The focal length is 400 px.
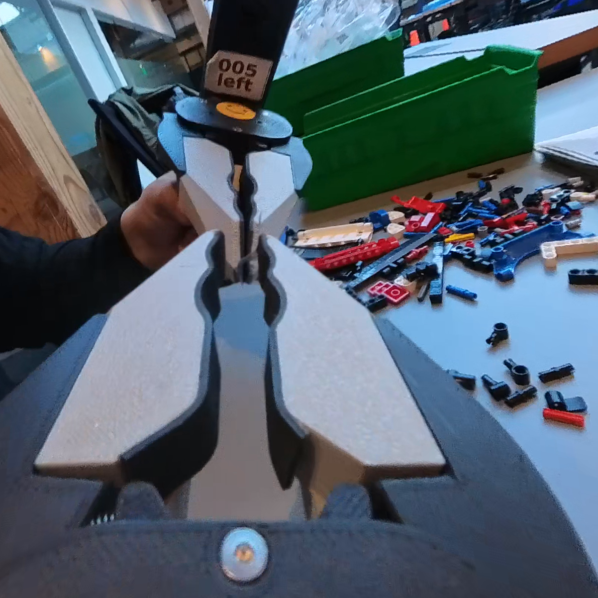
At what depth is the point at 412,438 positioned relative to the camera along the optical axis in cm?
7.3

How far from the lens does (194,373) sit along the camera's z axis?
7.9cm

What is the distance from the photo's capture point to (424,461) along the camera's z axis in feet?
0.23

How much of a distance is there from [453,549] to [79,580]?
0.149 feet

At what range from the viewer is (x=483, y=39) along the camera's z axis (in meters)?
1.08

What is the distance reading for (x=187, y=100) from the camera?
24.4 centimetres

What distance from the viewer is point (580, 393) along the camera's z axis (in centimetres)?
22.7

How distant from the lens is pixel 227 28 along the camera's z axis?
0.22m

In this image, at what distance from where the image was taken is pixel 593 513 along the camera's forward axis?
0.18 metres

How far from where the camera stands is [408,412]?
78mm

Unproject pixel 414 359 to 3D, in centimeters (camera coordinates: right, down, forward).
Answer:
(2.3, 1.2, 8.9)

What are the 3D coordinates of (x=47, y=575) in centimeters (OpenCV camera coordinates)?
(-3.0, 3.2, 4.6)

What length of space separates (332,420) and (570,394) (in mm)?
200

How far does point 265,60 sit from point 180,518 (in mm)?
269

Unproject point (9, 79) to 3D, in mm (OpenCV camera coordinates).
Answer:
(-620, -471, 755)

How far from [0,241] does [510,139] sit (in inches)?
22.31
